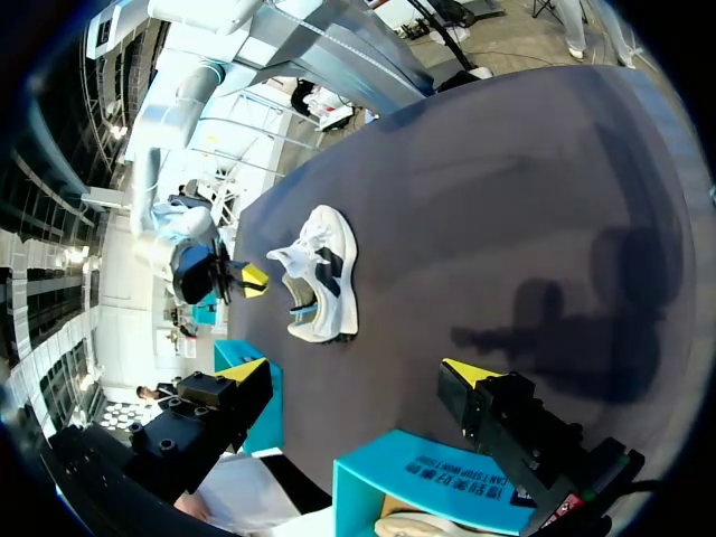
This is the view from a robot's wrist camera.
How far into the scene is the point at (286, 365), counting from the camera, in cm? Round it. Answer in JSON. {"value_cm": 62}
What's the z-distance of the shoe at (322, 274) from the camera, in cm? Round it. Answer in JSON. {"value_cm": 41}
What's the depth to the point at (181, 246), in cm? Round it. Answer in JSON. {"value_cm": 36}
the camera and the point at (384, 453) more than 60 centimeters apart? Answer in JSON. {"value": false}
